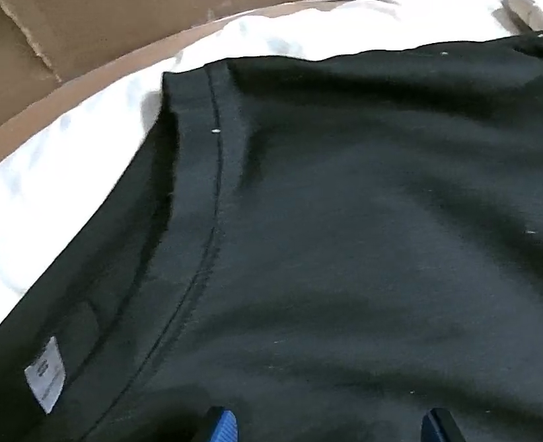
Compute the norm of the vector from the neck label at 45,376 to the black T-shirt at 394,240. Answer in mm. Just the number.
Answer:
139
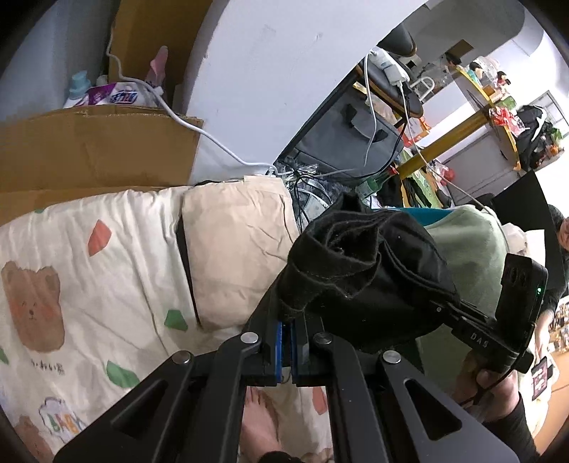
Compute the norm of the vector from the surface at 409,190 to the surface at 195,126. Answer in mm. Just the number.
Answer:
1212
